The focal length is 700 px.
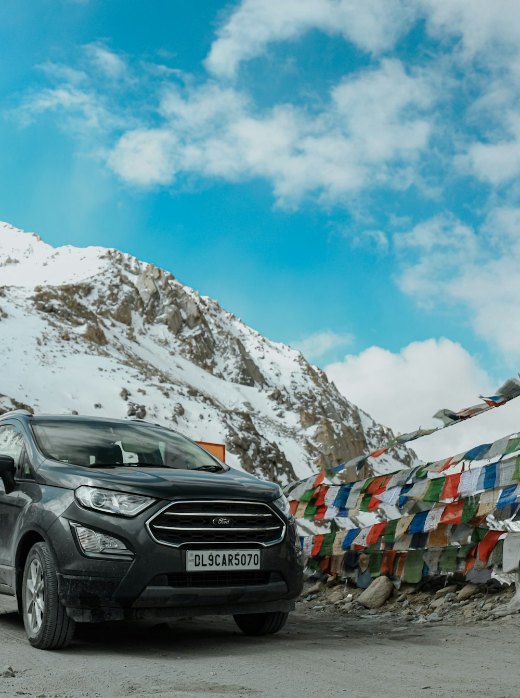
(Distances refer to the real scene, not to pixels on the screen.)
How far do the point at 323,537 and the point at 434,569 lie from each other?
6.72 ft

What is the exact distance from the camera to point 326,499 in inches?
344

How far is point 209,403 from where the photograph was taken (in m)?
45.9

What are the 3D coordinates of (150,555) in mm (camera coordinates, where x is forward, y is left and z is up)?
(4453, 704, -1321)

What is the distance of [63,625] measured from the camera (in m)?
4.52

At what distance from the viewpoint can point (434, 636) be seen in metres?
5.62

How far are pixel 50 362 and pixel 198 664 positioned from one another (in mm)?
38809

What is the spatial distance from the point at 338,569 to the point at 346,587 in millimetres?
246

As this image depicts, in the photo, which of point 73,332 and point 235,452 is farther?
point 73,332

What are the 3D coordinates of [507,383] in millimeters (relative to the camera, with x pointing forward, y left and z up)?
(7070, -2515, -346)

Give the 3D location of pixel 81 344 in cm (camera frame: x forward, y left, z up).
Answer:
(5259, 1347, 37)

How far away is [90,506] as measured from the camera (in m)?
4.56

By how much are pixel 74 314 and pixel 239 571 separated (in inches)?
2465

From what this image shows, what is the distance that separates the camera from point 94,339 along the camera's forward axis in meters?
59.0

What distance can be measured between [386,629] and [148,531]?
287 centimetres

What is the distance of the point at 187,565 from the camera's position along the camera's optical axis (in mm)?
4531

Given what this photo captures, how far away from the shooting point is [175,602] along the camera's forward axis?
14.8 ft

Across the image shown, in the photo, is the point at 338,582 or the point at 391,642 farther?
the point at 338,582

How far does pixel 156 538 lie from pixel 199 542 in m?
0.29

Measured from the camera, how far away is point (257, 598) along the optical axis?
15.7ft

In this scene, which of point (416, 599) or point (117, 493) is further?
point (416, 599)

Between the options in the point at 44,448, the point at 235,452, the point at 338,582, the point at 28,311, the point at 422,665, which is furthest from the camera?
the point at 28,311

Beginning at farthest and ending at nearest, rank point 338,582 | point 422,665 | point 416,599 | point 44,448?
point 338,582 > point 416,599 > point 44,448 > point 422,665
